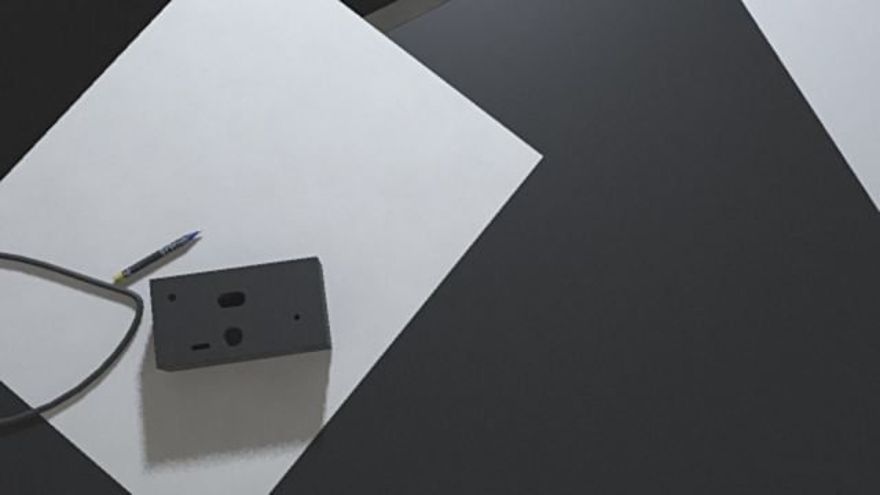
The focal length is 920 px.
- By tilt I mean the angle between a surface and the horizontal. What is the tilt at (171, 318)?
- ~0 deg.
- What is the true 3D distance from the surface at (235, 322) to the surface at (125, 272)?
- ~13.8 centimetres.
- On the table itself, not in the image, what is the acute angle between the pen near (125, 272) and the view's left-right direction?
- ~32 deg.
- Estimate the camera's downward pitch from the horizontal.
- ~78 deg.
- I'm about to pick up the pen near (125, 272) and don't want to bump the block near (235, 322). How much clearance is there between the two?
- ~2.6 centimetres.
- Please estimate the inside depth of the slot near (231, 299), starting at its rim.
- ~2.7 centimetres.
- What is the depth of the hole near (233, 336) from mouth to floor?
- ~1.0 centimetres.
